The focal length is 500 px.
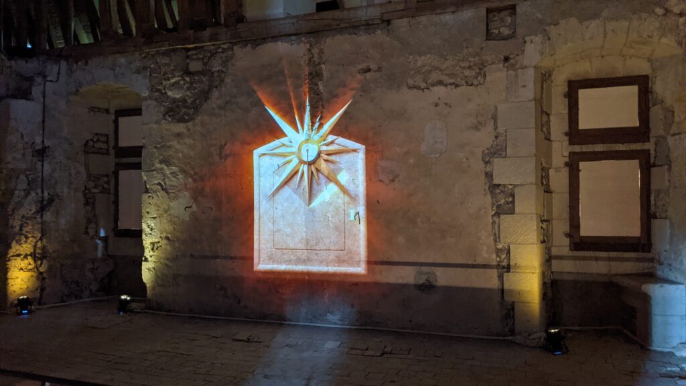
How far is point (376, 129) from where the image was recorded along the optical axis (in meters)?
5.19

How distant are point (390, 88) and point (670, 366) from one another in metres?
3.45

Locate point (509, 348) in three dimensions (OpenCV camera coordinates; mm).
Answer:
(1498, 1396, 4465)

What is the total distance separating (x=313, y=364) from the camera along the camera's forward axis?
411cm

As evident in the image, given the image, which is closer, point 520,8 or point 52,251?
point 520,8

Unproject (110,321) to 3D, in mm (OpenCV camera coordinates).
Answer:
(-2684, 1479, 5719)

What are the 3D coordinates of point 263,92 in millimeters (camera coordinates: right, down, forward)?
(-904, -1141, 5652)

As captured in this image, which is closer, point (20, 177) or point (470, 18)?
point (470, 18)

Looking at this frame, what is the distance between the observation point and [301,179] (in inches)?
215

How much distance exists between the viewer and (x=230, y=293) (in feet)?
18.7

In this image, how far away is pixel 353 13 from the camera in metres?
5.25

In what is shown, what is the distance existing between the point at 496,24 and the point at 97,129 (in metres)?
5.57

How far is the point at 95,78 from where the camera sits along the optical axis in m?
6.42

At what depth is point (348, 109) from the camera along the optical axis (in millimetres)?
5297

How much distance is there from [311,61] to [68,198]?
391 centimetres

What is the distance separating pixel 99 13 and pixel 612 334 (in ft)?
23.1

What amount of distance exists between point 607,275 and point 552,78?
2.08m

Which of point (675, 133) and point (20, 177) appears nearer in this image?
point (675, 133)

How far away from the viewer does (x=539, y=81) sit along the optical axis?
4.89m

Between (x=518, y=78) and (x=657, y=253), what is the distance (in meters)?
2.16

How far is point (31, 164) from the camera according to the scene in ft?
20.8
